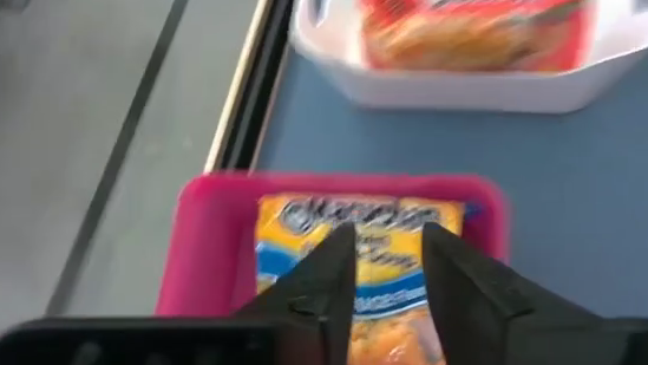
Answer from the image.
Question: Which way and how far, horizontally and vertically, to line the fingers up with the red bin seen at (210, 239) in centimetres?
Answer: left: 10.3; down: 6.9

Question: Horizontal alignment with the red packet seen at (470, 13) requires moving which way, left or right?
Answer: right

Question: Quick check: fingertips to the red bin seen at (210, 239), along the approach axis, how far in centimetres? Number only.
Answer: 11.8

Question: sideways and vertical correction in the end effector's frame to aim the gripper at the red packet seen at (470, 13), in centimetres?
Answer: right: 4.3; up: 6.4

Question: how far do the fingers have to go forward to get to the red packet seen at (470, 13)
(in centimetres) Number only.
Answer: 9.5

